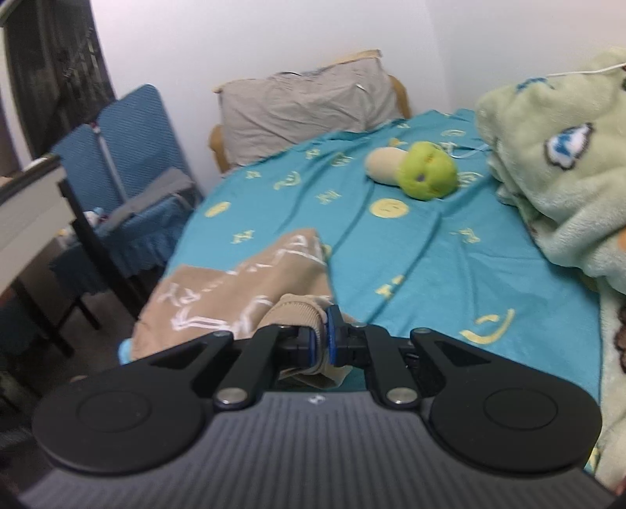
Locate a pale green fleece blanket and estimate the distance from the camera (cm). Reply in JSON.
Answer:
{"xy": [556, 165], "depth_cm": 23.2}

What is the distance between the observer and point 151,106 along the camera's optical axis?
1085 millimetres

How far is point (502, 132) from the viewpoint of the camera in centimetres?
32.2

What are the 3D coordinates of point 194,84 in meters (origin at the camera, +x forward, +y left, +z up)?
(1.076, 0.553, 0.704)

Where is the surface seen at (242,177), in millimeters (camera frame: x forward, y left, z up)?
(877, 239, 205)

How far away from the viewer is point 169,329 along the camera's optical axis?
286 mm

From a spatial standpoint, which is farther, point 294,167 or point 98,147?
point 98,147

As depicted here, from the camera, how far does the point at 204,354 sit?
2.95 inches

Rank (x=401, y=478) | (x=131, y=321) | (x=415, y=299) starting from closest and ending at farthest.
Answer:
(x=401, y=478), (x=415, y=299), (x=131, y=321)

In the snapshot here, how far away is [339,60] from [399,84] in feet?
0.878

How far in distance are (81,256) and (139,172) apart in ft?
1.623

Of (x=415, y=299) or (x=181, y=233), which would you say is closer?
(x=415, y=299)

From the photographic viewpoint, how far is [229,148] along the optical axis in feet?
3.460

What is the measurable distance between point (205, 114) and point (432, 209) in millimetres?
1115

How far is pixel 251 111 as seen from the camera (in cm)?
97.6

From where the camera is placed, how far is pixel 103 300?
1310 mm

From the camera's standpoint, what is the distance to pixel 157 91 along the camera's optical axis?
3.493 feet

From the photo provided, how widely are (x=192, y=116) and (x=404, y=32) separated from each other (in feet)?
3.394
